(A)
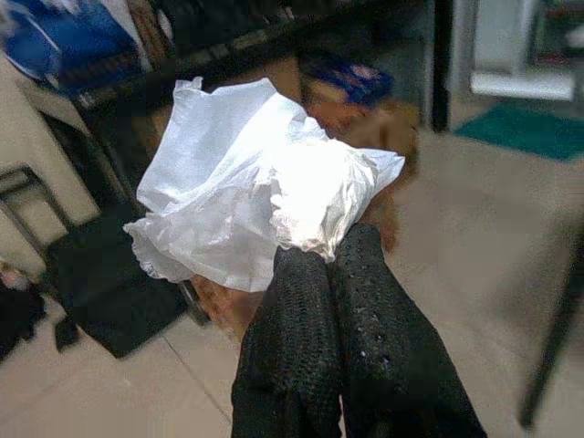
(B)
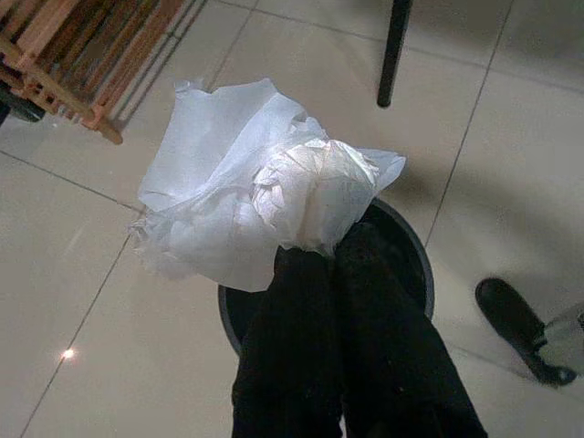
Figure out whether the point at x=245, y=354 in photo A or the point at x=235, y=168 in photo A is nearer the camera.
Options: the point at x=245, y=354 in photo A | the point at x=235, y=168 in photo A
the point at x=245, y=354 in photo A
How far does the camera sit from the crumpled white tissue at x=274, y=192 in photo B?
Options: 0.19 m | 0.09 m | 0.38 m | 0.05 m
0.09 m
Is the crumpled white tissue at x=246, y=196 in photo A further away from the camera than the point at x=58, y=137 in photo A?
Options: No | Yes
No
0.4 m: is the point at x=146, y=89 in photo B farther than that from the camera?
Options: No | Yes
Yes
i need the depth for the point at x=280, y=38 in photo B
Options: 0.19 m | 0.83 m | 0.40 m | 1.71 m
0.83 m
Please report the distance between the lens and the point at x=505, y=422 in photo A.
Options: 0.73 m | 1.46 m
0.73 m
